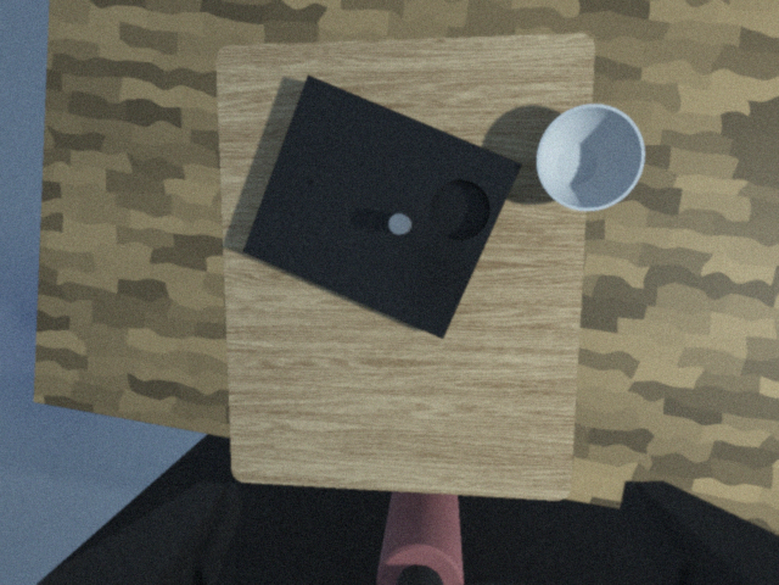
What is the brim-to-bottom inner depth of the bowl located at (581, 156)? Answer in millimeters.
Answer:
41mm.
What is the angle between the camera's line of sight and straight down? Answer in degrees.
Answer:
9°.
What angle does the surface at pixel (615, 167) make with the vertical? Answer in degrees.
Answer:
35°.
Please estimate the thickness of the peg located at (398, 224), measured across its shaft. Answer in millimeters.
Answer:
17mm.
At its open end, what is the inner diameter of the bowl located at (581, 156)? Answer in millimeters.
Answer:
83mm.
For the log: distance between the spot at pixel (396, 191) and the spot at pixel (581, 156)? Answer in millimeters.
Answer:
174mm.
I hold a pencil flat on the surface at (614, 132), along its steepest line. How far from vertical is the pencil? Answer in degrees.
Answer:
29°.
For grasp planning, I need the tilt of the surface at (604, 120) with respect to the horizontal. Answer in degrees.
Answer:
66°.
